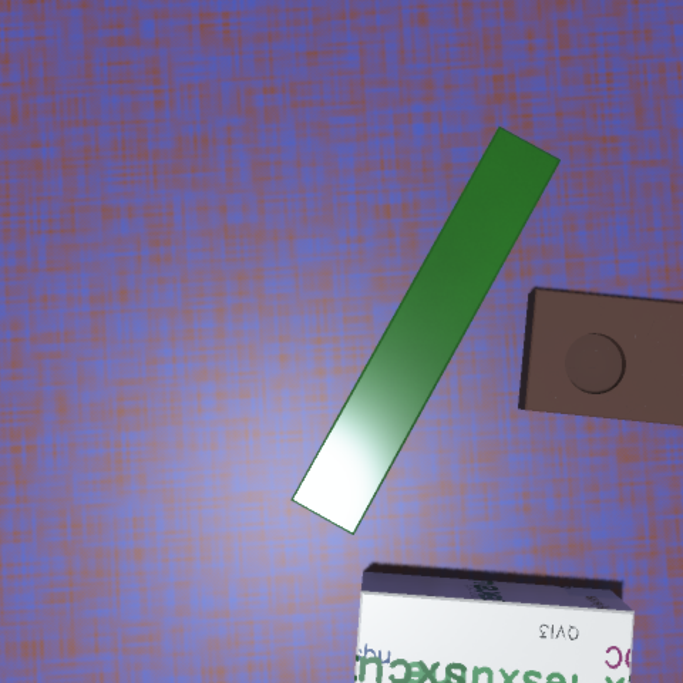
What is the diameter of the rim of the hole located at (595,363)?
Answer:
0.021 m
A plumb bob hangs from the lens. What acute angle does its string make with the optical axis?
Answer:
4°
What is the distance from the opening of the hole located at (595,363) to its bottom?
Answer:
0.005 m
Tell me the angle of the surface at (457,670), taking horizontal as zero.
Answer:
0°
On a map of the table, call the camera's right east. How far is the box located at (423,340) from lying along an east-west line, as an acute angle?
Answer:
61°
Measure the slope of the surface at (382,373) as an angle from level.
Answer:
0°
